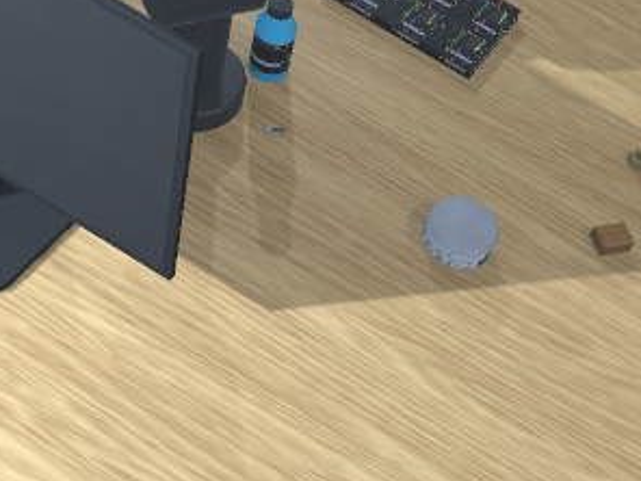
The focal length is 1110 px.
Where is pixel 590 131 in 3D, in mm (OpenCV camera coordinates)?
(358, -146, 1448)

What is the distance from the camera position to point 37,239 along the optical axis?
3.926 feet

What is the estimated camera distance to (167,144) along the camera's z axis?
959 millimetres

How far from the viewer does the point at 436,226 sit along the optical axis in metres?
1.265

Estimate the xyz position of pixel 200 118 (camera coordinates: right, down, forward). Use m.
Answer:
(-0.136, -0.141, 1.304)

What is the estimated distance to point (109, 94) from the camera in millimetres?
955

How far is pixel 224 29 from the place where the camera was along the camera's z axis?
1.245 meters

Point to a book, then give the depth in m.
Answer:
(423, 3), 1.511 m

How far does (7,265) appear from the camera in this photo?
3.849ft

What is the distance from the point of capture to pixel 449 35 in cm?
148.3

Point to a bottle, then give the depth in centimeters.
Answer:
[273,40], 133.5 centimeters

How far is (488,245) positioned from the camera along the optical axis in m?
1.262
